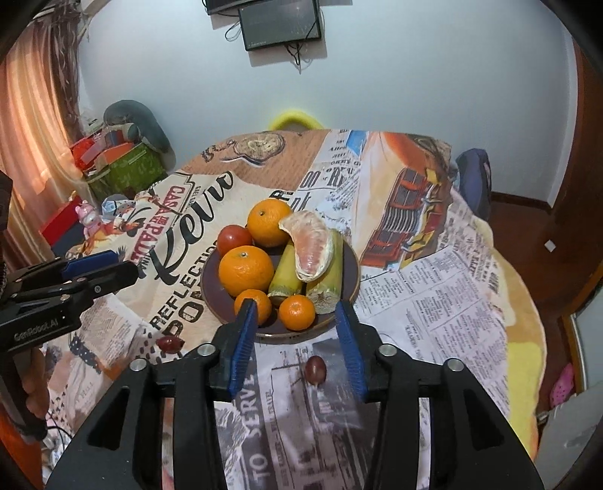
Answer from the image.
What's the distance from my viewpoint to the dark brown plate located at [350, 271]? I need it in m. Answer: ~0.27 metres
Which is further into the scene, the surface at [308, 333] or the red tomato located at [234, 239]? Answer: the red tomato located at [234, 239]
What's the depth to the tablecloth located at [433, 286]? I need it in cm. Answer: ~24 centimetres
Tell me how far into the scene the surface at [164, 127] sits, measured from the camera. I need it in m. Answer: ~1.27 metres
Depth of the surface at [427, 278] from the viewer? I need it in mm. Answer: ~251 millimetres
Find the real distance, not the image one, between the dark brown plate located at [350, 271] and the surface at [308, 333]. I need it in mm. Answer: ~89 millimetres
